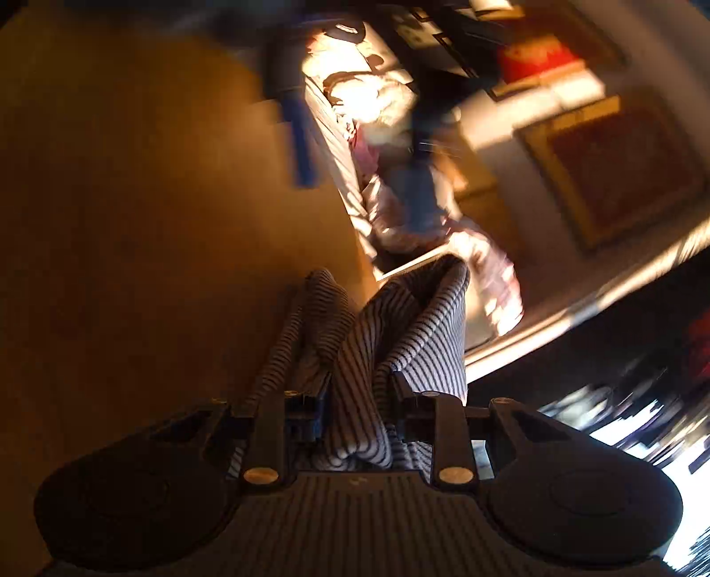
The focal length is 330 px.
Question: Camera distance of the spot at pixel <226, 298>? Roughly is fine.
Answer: 170 mm

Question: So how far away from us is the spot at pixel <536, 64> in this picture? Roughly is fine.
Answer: 1371 mm

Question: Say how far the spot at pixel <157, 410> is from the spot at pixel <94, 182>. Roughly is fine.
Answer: 103 mm

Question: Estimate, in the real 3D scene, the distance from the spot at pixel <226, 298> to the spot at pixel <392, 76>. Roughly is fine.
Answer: 1673 mm

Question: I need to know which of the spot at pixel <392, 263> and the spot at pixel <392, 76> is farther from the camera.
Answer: The spot at pixel <392, 76>

